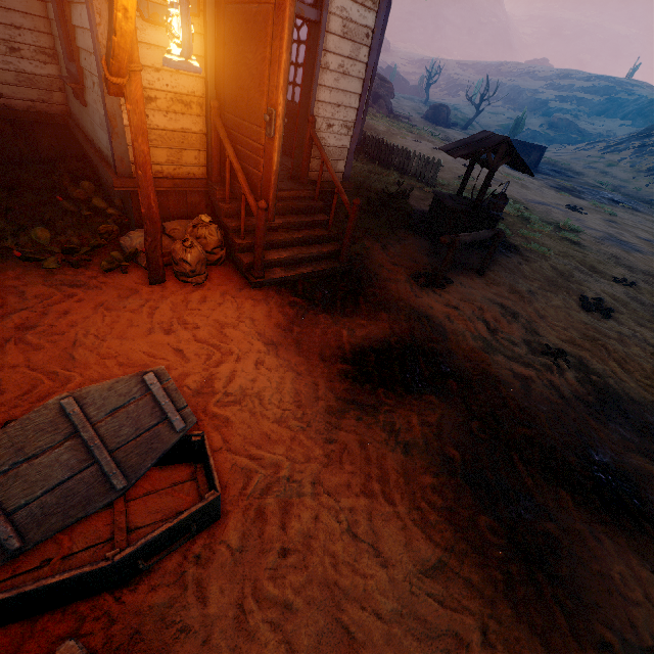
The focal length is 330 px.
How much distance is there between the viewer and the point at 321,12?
15.0 feet

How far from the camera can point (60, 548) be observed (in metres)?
1.92

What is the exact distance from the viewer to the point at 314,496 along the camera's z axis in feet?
8.09

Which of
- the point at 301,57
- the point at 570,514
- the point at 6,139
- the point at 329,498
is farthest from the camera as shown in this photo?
the point at 301,57

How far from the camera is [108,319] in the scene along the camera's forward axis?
354 centimetres

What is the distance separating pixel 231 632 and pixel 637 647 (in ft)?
8.41

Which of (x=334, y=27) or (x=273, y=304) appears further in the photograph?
(x=334, y=27)

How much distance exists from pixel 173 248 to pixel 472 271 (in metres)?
5.59

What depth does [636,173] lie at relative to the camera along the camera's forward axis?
29453 millimetres

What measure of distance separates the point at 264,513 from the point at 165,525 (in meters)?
0.69

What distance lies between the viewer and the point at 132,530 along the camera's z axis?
206 centimetres

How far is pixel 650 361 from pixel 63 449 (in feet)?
24.2

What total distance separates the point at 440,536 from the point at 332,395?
145 centimetres

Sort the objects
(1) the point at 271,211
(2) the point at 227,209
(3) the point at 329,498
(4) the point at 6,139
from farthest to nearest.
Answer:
(4) the point at 6,139
(2) the point at 227,209
(1) the point at 271,211
(3) the point at 329,498

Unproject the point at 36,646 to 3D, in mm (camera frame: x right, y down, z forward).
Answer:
(-1424, 1564, 1602)

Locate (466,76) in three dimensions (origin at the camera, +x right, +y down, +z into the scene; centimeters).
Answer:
(3207, -5768, 7519)

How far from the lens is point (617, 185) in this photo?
27797 millimetres

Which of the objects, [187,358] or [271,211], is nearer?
[187,358]

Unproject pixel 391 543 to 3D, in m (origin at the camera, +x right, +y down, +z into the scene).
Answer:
(0.46, 1.53, 2.31)

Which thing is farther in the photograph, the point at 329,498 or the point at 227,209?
the point at 227,209

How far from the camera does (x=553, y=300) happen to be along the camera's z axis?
633cm

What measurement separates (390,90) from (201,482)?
40.4 meters

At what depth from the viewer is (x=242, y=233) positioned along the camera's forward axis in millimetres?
4629
